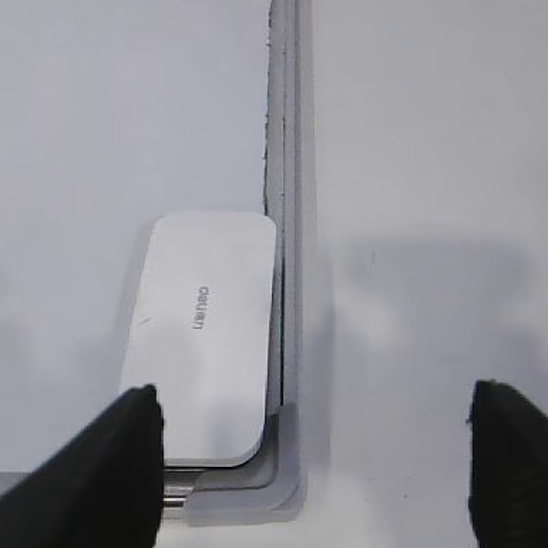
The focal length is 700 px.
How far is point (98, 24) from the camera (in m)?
0.489
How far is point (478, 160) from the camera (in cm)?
43.8
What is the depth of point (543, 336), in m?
0.364
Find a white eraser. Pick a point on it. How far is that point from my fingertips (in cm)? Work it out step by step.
Where the fingertips would meet: pixel (315, 427), depth ≈ 12.1 cm
White eraser: pixel (197, 346), depth ≈ 30.0 cm
Forward = object depth - fingertip depth = 30.0 - 12.1 = 17.9 cm
Right of the fingertips ≈ -5.3 cm
Down from the fingertips ≈ 0.3 cm
Distance = √(forward² + right² + down²) = √(17.9² + (-5.3)² + 0.3²) = 18.7 cm
